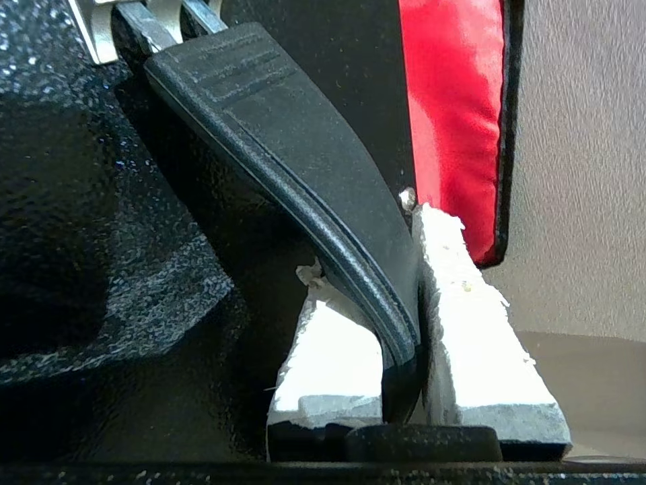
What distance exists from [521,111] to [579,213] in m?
0.085

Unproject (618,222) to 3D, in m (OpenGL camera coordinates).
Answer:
(0.202, 0.014, -0.281)

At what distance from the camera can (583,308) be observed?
34.5 cm

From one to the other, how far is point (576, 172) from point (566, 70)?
0.069 metres

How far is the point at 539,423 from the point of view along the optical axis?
0.066 meters

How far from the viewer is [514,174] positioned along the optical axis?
1.016ft

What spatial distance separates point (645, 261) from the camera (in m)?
0.285

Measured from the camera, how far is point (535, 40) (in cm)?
24.6

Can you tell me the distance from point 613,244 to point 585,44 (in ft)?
0.467

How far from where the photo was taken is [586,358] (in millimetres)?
375

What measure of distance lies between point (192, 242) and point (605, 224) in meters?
0.293

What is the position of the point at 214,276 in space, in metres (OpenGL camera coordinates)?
(-0.026, -0.008, -0.107)

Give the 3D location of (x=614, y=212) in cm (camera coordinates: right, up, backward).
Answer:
(19.7, 2.0, -27.9)

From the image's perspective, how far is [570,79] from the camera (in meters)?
0.247

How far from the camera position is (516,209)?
32.7 centimetres

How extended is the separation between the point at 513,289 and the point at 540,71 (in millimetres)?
198

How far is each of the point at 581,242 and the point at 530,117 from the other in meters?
0.104

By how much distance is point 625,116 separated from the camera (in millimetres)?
239
